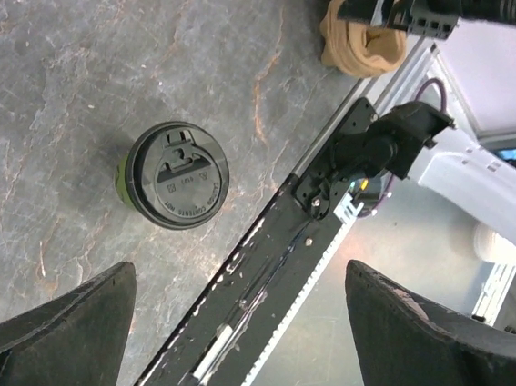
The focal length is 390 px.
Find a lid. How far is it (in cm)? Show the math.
Position in the image: (177, 174)
Edge pixels: (163, 123), (191, 227)
Size in pixels = √((191 - 163)² + (227 - 123)²) = 108 px
Physical size ≈ 8.7 cm
Distance from the camera = focal length · physical size / size in pixels = 390 · 8.7 / 108 = 31.4 cm
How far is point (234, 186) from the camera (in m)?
0.481
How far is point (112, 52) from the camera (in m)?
0.399
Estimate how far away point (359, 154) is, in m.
0.491
